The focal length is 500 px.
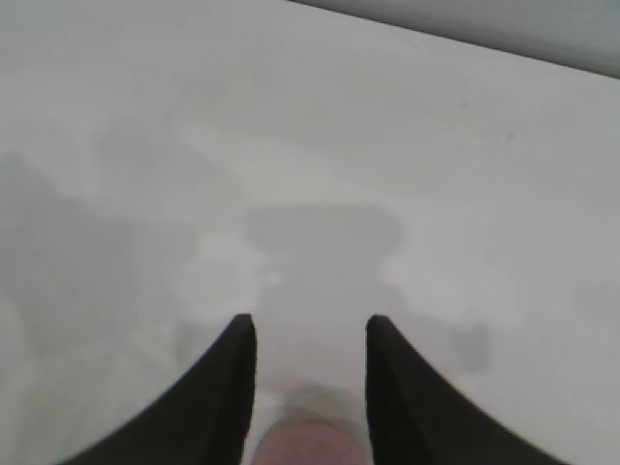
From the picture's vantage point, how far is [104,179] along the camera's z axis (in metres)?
0.303

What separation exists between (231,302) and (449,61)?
197 mm

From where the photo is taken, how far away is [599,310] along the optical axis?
28.6cm

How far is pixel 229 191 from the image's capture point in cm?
30.0

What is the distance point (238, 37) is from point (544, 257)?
9.00 inches

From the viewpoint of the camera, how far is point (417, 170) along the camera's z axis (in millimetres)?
298

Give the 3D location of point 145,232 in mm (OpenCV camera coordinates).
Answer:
(-100, 7, 298)

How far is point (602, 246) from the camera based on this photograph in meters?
0.291

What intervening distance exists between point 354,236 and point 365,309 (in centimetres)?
4.3

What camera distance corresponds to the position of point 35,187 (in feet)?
0.998

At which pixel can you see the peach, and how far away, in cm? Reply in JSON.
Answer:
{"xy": [308, 446], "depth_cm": 25.9}

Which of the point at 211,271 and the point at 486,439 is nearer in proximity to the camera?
the point at 486,439

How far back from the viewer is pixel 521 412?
277mm

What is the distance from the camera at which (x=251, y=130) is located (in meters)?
0.305

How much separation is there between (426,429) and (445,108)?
258 millimetres

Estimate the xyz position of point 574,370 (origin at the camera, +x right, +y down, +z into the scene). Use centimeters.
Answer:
(14.6, 8.3, 28.1)

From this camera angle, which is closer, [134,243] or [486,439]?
[486,439]
